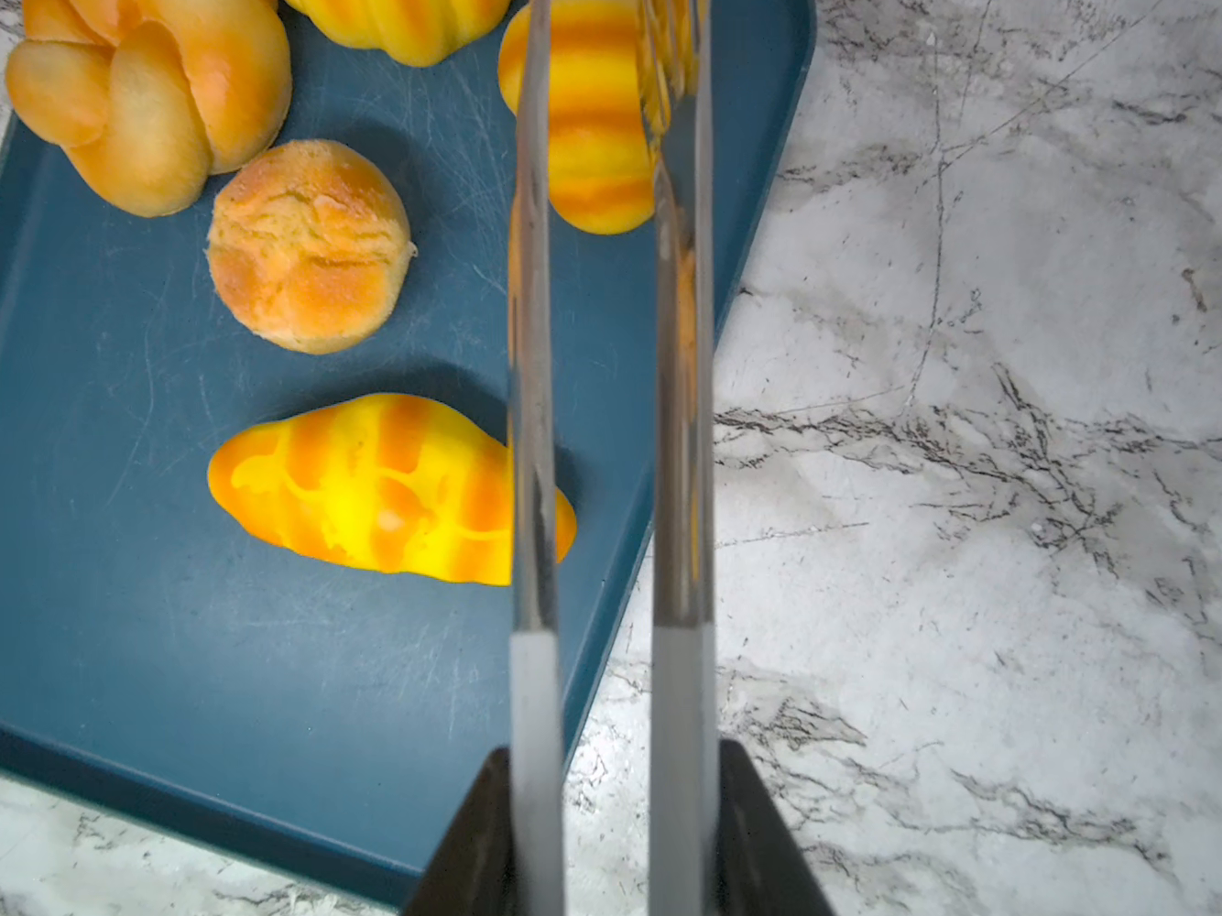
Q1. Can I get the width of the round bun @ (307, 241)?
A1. Approximately 6.6 centimeters.

